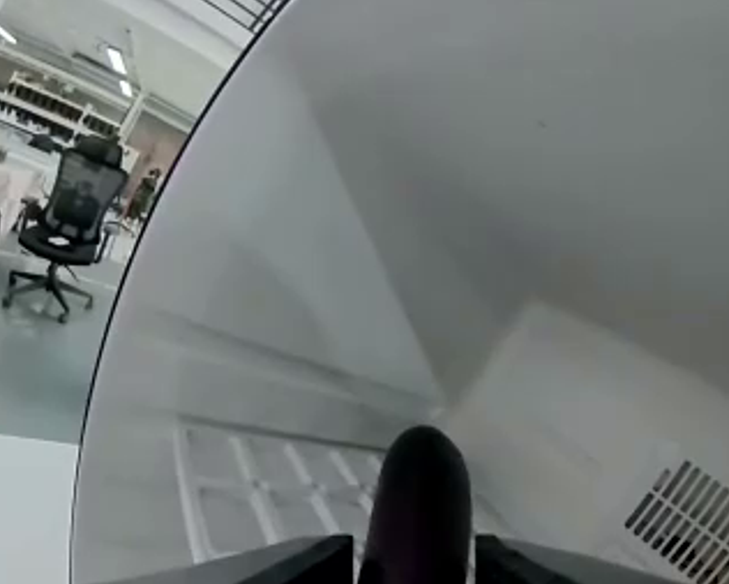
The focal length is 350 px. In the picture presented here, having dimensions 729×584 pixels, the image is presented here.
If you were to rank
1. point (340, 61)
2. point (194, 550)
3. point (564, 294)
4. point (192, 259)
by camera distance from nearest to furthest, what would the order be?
point (194, 550) < point (340, 61) < point (192, 259) < point (564, 294)

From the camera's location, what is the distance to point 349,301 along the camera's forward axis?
0.163 metres

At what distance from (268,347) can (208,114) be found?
94 mm

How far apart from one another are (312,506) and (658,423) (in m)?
0.172

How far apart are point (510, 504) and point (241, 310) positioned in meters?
0.179

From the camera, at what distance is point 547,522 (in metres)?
0.145

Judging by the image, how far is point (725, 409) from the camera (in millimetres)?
104

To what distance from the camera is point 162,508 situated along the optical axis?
148 mm

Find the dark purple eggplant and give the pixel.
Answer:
[418, 525]

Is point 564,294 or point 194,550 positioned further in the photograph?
point 564,294

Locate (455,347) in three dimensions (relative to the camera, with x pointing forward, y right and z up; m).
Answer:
(0.209, 0.056, -0.034)

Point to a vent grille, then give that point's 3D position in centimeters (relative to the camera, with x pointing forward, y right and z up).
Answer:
[714, 529], at (8.6, 15.7, -10.0)

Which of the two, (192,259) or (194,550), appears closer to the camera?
(194,550)

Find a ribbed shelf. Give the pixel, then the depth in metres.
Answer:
[254,469], 0.135 metres

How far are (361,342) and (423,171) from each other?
0.086 metres

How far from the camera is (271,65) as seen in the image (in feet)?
0.378

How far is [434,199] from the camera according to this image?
15.7cm

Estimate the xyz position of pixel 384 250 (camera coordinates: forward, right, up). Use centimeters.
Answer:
(16.1, 0.9, 1.9)

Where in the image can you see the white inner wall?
(714,192)

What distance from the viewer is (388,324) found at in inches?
7.03

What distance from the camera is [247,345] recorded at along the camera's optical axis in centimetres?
14.6
